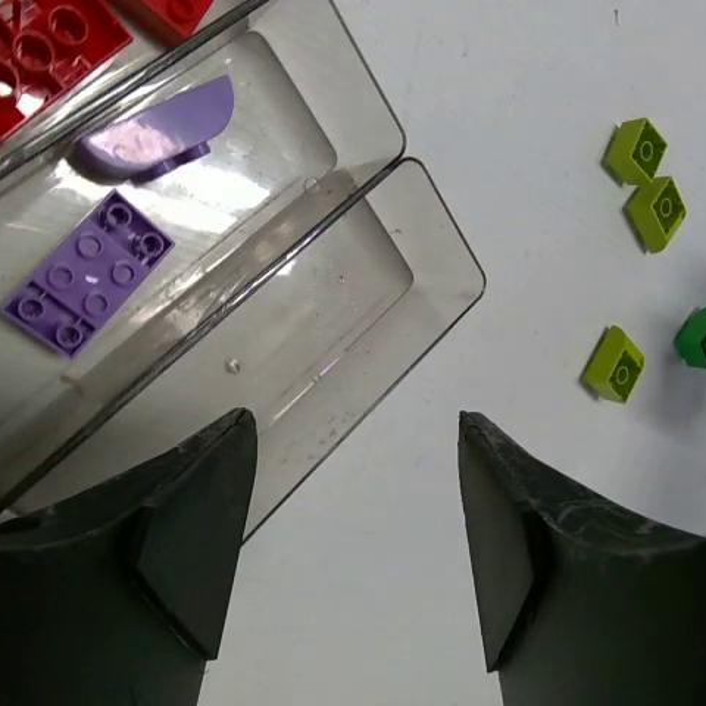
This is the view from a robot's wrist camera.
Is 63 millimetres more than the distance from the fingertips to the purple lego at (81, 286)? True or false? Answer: false
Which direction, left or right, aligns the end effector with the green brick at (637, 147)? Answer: right
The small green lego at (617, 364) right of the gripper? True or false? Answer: true
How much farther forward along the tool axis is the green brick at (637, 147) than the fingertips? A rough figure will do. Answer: 281 millimetres
